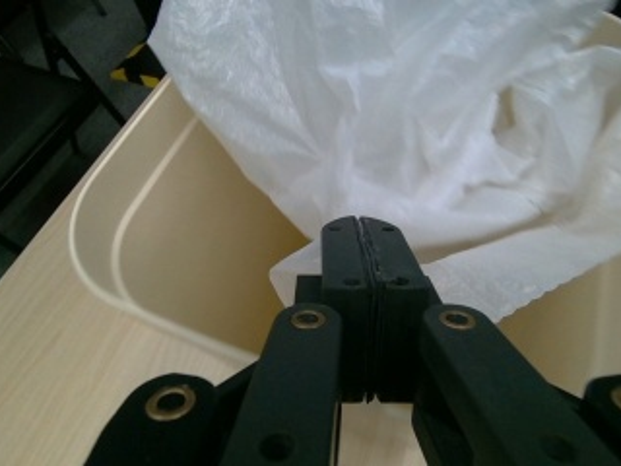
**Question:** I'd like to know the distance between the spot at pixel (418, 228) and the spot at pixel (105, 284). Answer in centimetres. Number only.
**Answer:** 10.9

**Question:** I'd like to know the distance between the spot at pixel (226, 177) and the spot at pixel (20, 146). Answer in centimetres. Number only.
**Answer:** 95.6

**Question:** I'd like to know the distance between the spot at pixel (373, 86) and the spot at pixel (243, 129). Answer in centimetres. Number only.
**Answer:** 5.3

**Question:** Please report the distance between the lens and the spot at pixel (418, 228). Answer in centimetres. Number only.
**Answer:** 15.6

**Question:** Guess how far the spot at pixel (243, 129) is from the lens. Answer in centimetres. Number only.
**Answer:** 16.2

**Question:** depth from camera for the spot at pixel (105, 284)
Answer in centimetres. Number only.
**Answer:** 13.5

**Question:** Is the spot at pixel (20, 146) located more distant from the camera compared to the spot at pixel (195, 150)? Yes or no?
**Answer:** yes

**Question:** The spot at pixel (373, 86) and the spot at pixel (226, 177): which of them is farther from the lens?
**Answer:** spot at pixel (226, 177)

